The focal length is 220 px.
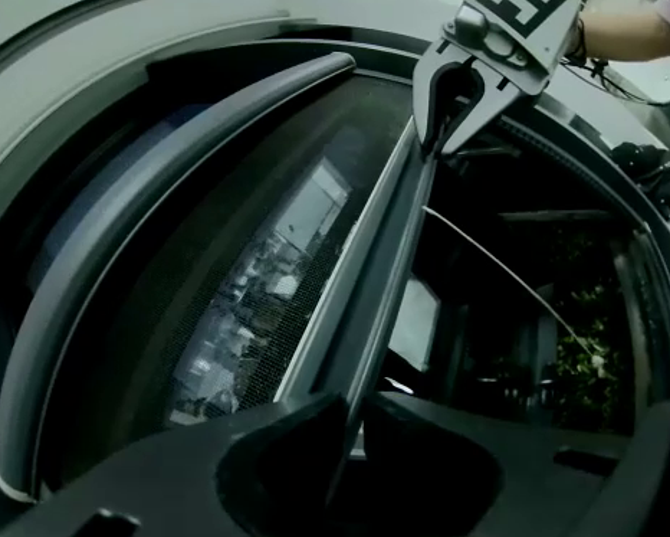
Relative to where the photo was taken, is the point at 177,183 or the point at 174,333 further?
the point at 177,183

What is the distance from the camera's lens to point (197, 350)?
11.9cm

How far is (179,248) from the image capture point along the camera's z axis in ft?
0.482

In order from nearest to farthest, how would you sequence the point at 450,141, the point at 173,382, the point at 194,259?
the point at 173,382 → the point at 194,259 → the point at 450,141

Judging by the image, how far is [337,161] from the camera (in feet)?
0.629

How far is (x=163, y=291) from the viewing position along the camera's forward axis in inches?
5.25

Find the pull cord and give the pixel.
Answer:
(503, 268)

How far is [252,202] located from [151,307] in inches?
4.23

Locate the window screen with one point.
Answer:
(262, 301)

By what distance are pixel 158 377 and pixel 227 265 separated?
0.090 meters

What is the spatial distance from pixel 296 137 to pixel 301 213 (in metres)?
0.109

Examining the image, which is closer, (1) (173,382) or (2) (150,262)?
(1) (173,382)

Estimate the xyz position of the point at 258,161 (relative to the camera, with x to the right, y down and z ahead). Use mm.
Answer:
(-71, -98, 186)

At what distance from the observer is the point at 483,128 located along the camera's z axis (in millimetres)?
154

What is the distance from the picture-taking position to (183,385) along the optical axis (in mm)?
111

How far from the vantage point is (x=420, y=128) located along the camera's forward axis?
0.185 meters

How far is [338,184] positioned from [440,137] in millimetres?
118

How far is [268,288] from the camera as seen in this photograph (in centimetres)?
13.5

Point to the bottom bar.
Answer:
[381, 274]

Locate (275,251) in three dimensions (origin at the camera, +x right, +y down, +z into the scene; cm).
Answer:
(-4.1, -1.2, 14.6)
